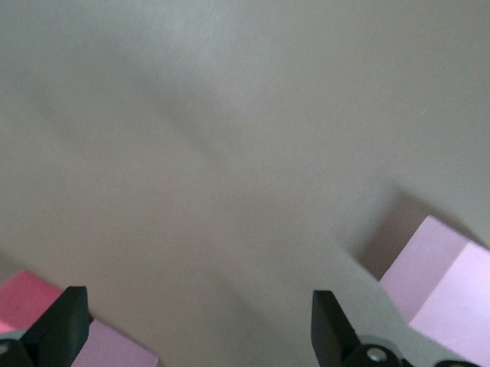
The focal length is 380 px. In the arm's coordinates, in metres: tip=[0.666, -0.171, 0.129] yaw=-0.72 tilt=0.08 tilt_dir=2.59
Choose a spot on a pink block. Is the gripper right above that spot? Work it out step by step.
Pink block: pixel (460, 294)
Going straight down, the gripper lands at: (224, 228)
Offset right in the image: about 0.145 m
Offset up in the image: about -0.024 m
Image right, in the arm's axes = (cos(yaw), sin(yaw)) = (cos(-0.72), sin(-0.72)) = (0.752, -0.659)
Image up, in the arm's axes = (-sin(yaw), cos(yaw)) = (0.659, 0.752)
Move = offset right * image right + offset up * image up = 0.145 * (0.752, -0.659) + (-0.024) * (0.659, 0.752) = (0.093, -0.114) m
Target = tip + move = (0.666, -0.171) + (0.093, -0.114) = (0.759, -0.285) m
Length of the move = sqrt(0.093^2 + (-0.114)^2) = 0.147 m
Lined up (within 0.02 m)? 0.147 >= 0.02, so no
